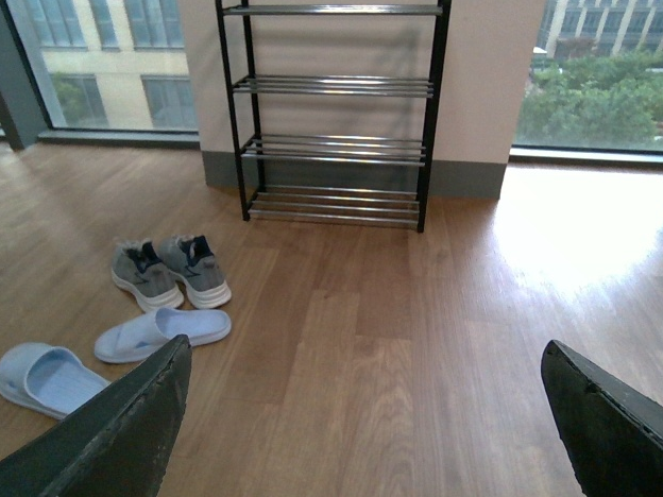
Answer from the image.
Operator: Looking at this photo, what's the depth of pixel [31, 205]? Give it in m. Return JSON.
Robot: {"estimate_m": 1.36}
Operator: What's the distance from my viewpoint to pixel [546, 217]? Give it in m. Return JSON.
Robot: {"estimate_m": 1.26}
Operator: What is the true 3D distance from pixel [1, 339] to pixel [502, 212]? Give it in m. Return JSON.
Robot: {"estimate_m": 1.30}
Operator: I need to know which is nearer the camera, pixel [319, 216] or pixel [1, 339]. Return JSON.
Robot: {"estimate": "pixel [1, 339]"}
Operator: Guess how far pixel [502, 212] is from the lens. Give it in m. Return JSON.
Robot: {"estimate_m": 1.29}
